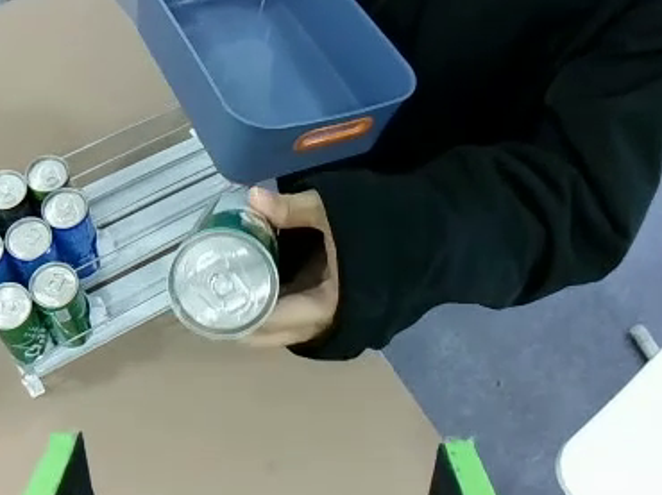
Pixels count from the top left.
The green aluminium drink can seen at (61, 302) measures 1.9 inches across.
